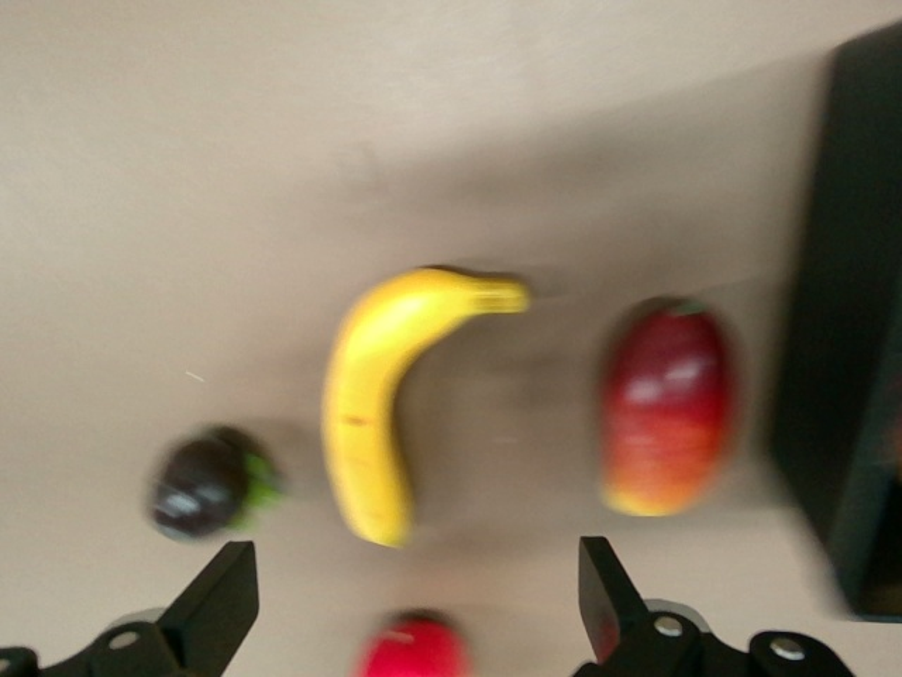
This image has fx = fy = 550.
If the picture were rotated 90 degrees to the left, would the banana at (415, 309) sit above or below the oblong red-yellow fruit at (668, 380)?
below
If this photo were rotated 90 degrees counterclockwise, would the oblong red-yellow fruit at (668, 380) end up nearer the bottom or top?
top
